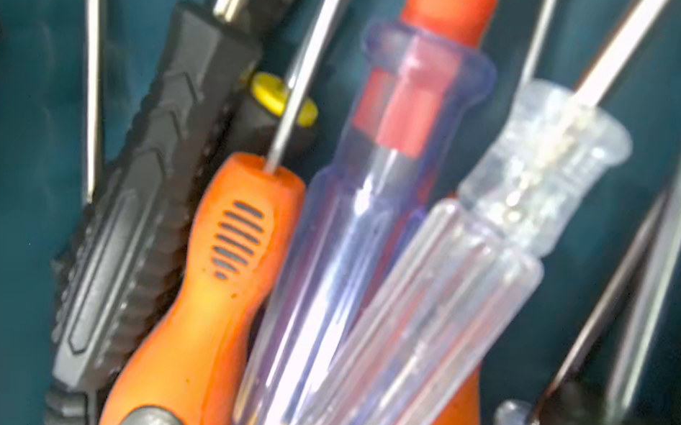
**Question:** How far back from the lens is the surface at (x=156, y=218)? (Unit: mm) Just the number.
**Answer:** 88

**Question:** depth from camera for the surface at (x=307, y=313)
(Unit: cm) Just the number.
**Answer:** 8.4

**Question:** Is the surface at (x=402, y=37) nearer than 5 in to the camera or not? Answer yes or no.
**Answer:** Yes.

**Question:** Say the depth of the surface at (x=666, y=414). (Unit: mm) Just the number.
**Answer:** 91

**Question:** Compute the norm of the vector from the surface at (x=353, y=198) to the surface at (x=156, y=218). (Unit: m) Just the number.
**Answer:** 0.037

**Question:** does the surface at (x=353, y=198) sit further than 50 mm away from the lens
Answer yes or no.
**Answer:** Yes.

